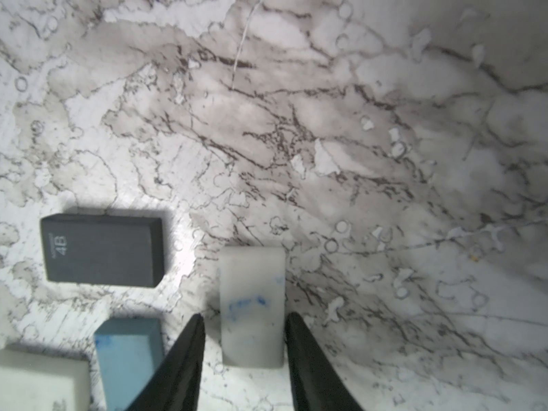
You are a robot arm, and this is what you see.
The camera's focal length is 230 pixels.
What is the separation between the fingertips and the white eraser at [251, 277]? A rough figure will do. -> around 25 mm
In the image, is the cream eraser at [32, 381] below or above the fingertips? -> below
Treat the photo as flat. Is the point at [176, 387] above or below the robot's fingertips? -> below
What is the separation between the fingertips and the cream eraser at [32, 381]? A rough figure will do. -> around 99 mm
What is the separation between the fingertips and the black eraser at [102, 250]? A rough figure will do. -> around 65 mm
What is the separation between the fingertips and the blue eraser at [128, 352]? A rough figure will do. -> around 51 mm
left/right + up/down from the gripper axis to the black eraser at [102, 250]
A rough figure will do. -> left: 57 mm, up: 31 mm
